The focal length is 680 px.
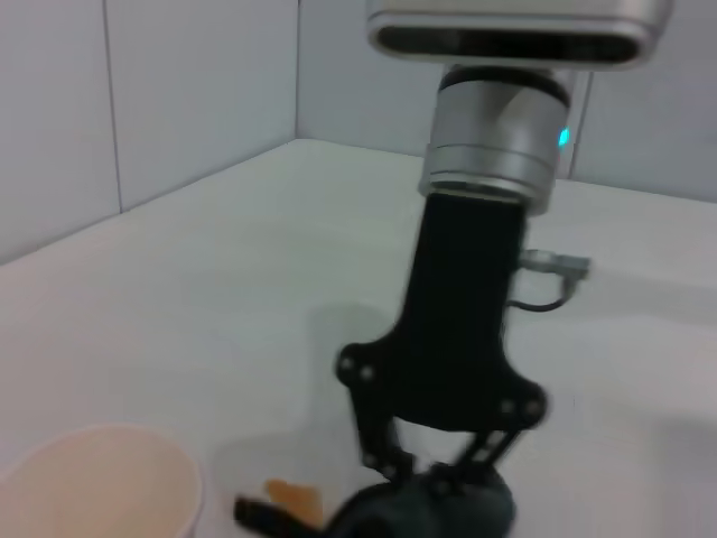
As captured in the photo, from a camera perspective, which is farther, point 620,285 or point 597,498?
point 620,285

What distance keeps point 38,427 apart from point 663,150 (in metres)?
0.764

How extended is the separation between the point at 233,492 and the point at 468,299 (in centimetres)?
16.8

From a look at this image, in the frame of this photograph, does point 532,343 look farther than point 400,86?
No

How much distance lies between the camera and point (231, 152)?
83.6 cm

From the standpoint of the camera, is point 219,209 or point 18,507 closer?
point 18,507

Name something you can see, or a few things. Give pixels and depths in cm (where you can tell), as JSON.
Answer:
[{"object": "rag", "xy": [448, 510]}, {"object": "small orange-brown water stain", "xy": [294, 498]}, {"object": "cup", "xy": [102, 488], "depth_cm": 25.1}]

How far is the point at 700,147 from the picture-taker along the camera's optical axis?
0.833m

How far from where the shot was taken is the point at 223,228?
25.93 inches

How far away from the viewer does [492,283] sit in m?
0.253

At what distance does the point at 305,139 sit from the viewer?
3.239 ft

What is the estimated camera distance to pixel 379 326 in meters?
0.506

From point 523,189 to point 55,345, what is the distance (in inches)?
13.18

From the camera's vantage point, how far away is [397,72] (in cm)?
91.2

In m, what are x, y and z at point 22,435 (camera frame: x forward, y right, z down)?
(0.369, -0.176, 0.088)

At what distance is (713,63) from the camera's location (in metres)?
0.794

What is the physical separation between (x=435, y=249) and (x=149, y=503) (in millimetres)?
139

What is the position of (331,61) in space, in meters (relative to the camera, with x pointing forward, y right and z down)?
(0.938, -0.028, -0.289)
